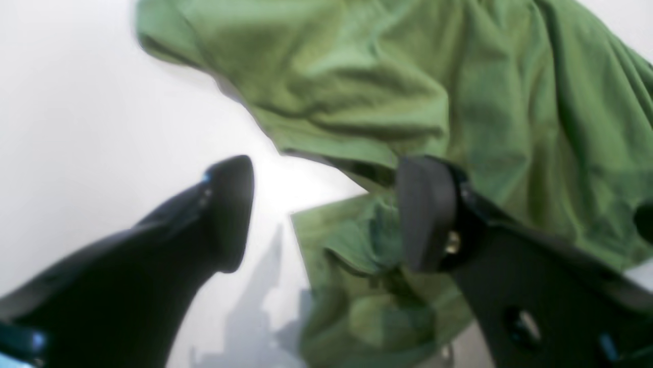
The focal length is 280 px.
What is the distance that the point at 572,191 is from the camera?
0.222m

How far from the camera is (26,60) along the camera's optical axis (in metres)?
0.217

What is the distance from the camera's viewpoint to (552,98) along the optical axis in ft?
0.719

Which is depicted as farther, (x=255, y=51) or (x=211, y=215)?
(x=255, y=51)

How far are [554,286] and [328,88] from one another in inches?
7.14

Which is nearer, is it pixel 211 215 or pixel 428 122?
pixel 211 215

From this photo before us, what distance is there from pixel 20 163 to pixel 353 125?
0.821 ft

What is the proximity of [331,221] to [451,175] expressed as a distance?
0.137 meters

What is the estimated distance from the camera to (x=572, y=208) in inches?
8.70

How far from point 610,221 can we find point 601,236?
14 millimetres

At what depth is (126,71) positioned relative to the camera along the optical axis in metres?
0.221

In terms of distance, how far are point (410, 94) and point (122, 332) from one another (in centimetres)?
20.3

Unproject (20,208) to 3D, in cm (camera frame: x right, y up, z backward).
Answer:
(-22.5, -1.6, -19.6)

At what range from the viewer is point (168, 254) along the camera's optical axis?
0.207 feet

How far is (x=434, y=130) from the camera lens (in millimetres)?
198

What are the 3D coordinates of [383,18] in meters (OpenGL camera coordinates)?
(0.039, 0.129, -0.212)

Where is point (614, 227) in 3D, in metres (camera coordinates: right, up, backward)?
(0.220, -0.031, -0.212)

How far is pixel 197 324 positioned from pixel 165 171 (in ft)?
0.372

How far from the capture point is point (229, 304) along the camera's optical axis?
0.643ft

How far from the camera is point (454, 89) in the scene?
21.3 cm
